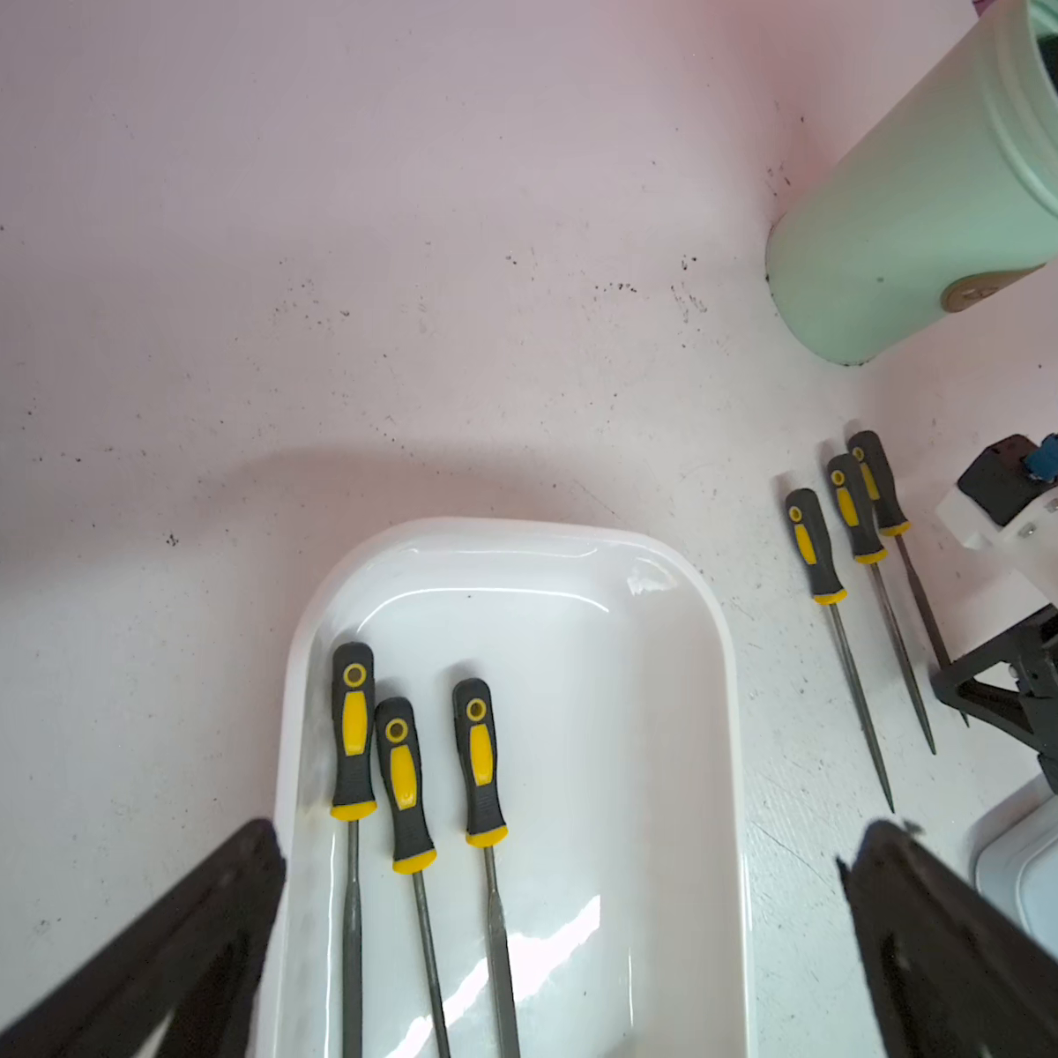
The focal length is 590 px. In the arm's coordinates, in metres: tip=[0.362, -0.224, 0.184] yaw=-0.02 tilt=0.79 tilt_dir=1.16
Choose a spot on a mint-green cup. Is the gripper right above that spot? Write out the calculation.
Mint-green cup: pixel (976, 185)
Where the gripper would land: (424, 752)
Gap right in the image ≈ 0.213 m
Gap up in the image ≈ 0.225 m
Image right, in the arm's axes = (cos(yaw), sin(yaw)) = (cos(-0.02), sin(-0.02)) = (1.000, -0.020)
Image up, in the arm's axes = (-sin(yaw), cos(yaw)) = (0.020, 1.000)
Move = gap right × image right + gap up × image up = 0.213 × (1.000, -0.020) + 0.225 × (0.020, 1.000) = (0.217, 0.221) m
New position = tip + move = (0.362, -0.224) + (0.217, 0.221) = (0.579, -0.003) m
Length of the move = √(0.217² + 0.221²) = 0.310 m
Lined up (within 0.02 m)? 0.310 ≥ 0.02, so no
